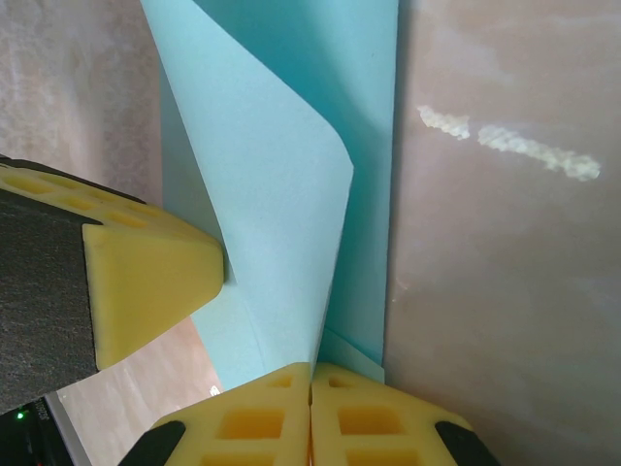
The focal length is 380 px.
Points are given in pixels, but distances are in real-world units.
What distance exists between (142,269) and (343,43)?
65 millimetres

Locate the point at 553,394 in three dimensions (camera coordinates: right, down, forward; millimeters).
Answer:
(39, 25, 61)

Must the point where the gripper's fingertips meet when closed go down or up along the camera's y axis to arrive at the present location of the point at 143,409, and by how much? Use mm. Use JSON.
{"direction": "down", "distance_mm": 47}

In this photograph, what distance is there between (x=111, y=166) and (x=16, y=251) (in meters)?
0.11

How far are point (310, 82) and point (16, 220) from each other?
0.209ft

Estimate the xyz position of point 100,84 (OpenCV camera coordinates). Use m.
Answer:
(-0.091, -0.066, 0.164)

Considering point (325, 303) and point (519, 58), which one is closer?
point (519, 58)

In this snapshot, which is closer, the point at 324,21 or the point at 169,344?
the point at 324,21

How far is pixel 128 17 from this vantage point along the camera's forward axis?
0.14 metres

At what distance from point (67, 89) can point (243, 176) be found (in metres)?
0.16

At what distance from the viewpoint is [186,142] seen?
123 millimetres

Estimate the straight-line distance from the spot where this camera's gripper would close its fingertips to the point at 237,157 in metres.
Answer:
0.06

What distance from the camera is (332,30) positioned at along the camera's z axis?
73mm

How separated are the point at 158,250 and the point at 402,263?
5.7cm

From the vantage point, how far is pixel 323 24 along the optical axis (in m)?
0.07

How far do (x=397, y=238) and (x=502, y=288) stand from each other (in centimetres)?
2.1

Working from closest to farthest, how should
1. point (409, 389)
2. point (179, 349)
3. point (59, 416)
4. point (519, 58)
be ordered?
point (519, 58)
point (409, 389)
point (179, 349)
point (59, 416)

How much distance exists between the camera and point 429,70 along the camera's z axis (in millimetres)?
67

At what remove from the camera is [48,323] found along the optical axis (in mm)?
75

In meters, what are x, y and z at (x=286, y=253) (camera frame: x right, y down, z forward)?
(-0.006, 0.004, 0.090)

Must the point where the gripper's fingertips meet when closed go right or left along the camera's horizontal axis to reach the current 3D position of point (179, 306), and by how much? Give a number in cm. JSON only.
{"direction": "left", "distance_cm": 3.5}

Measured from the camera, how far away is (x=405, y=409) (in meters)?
0.07

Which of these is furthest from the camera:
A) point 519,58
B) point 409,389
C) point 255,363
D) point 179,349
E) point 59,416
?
point 59,416

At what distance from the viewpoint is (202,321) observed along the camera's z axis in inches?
5.11

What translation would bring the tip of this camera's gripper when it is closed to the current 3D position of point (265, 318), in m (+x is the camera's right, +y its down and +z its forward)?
(-0.013, -0.014, 0.008)

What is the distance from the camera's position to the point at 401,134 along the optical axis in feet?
0.24
